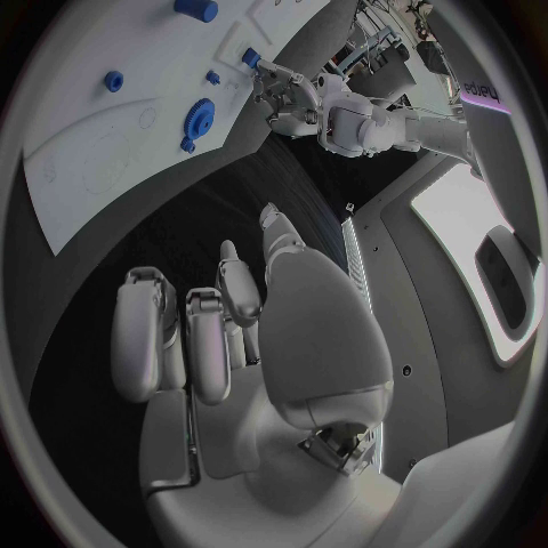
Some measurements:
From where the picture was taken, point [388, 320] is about 1.33 m away.
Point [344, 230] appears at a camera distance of 2.85 m.
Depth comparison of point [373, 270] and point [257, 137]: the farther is point [373, 270].
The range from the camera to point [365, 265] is 1.97 m.
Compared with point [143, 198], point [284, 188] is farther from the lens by 1.36 m.
